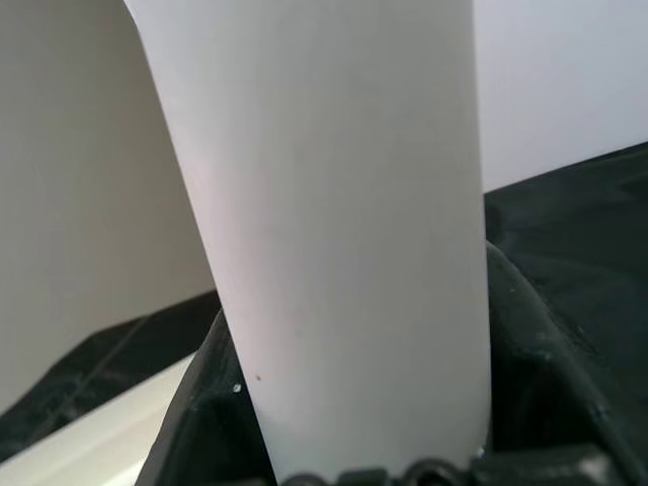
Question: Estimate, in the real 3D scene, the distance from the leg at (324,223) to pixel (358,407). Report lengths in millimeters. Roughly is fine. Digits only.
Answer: 26

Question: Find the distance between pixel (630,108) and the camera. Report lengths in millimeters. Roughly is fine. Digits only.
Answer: 391

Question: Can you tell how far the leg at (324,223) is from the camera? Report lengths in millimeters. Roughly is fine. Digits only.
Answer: 56

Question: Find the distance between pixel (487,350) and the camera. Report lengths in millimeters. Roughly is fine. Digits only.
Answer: 61

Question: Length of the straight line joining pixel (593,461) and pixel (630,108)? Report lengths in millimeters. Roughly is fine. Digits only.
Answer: 455

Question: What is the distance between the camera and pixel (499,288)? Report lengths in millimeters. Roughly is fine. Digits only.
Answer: 66

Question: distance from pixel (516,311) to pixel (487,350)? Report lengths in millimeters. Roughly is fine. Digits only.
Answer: 8

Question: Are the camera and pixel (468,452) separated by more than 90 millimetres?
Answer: No.

